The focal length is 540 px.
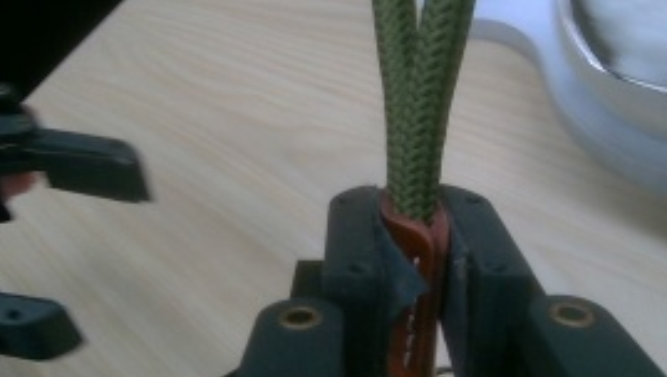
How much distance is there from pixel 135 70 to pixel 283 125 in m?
0.171

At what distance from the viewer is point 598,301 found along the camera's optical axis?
0.720 ft

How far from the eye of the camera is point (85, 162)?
0.626ft

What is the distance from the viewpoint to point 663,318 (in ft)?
0.678

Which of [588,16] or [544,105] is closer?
[588,16]

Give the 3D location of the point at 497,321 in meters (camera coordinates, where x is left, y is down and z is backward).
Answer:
(-0.023, 0.019, -0.075)

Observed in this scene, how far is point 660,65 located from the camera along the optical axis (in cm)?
18.1

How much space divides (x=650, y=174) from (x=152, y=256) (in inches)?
10.79

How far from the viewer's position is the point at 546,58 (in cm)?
27.5

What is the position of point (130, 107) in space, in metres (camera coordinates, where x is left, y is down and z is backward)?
(0.155, -0.062, -0.421)

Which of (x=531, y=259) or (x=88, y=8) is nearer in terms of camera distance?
(x=531, y=259)

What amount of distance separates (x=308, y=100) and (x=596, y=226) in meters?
0.190

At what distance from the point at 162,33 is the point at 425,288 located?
0.430 m

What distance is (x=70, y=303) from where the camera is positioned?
33.9 cm

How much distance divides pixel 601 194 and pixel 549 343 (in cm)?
20.4

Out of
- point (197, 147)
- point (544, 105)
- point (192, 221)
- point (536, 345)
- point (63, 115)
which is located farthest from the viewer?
point (63, 115)

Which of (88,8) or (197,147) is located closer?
(197,147)

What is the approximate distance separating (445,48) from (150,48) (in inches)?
16.50

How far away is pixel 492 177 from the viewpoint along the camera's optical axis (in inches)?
10.58

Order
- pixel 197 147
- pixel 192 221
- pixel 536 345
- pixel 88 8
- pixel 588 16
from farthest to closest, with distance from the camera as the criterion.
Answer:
1. pixel 88 8
2. pixel 197 147
3. pixel 192 221
4. pixel 588 16
5. pixel 536 345

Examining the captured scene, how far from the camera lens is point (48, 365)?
32.0 cm

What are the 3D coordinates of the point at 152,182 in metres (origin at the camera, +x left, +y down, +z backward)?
(0.121, -0.004, -0.367)

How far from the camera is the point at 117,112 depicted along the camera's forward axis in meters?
0.423
